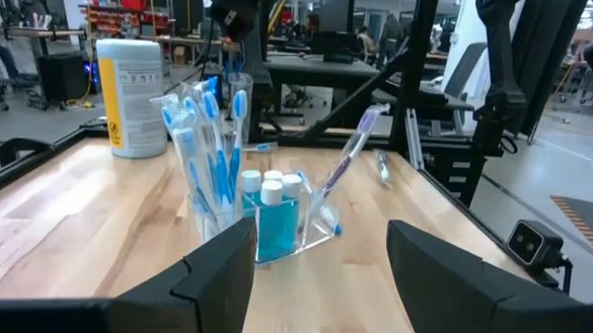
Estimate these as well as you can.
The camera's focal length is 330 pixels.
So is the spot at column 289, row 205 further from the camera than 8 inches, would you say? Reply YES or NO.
YES
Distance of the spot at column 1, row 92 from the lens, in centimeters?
approx. 356.0 centimeters
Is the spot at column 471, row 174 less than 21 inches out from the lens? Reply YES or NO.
NO
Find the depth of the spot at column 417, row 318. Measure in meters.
approx. 0.086 meters
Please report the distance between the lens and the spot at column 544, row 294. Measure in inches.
approx. 2.4 inches
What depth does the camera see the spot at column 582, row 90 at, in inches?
approx. 167.0 inches
